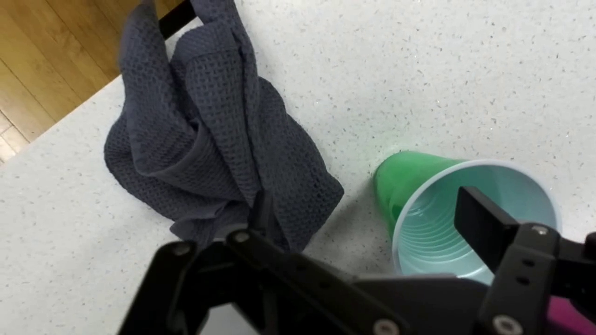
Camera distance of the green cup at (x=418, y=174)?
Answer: 196mm
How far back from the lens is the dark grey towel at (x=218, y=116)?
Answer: 204mm
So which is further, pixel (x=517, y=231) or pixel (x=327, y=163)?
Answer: pixel (x=327, y=163)
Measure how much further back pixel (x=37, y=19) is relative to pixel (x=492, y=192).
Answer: 826mm
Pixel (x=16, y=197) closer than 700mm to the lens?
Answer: yes
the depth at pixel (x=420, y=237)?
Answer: 266mm
